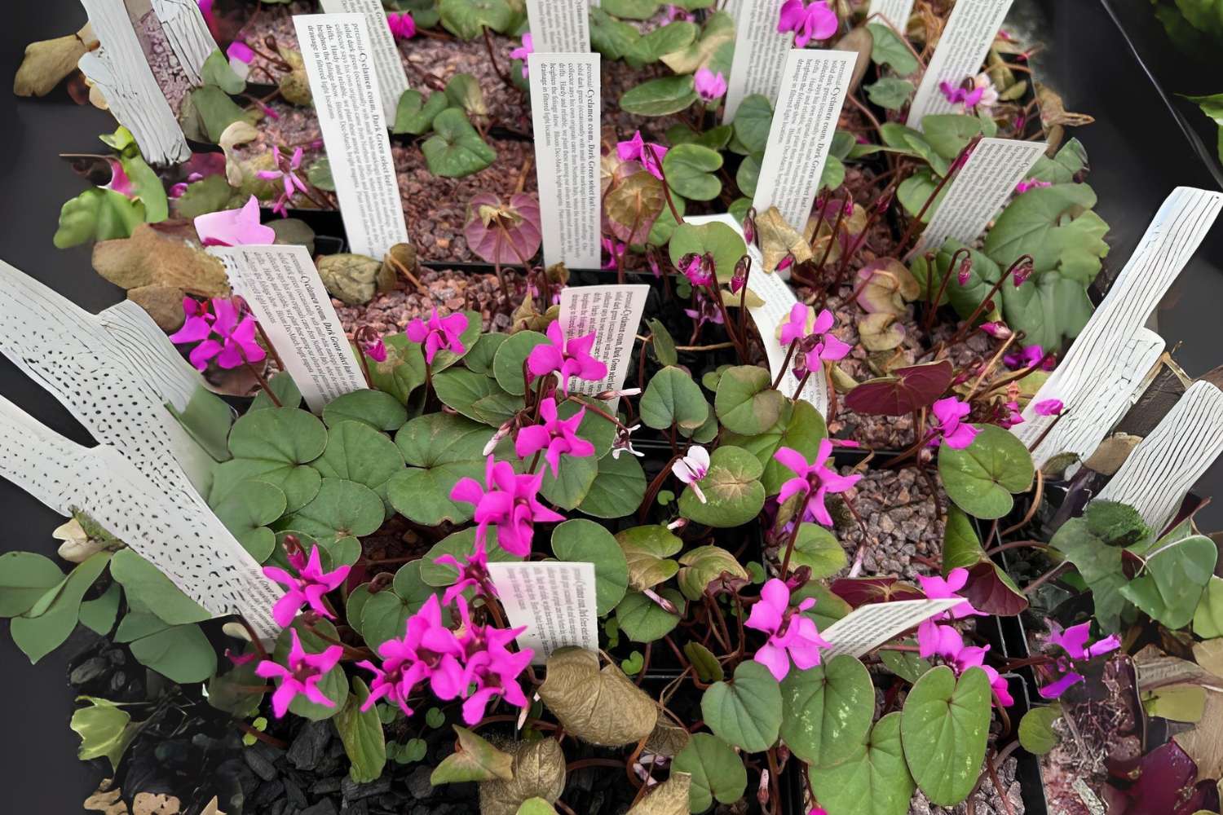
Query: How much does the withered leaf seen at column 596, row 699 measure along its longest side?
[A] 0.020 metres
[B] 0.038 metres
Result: [B]
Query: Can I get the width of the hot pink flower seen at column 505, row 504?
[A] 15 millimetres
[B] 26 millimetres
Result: [B]
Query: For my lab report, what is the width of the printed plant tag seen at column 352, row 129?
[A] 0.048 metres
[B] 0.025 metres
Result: [B]
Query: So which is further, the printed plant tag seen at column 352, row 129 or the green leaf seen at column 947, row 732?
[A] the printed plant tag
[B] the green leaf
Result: [A]
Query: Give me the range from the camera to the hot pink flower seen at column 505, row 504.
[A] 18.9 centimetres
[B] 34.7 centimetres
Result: [B]
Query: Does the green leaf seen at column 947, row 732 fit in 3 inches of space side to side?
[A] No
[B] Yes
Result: [B]
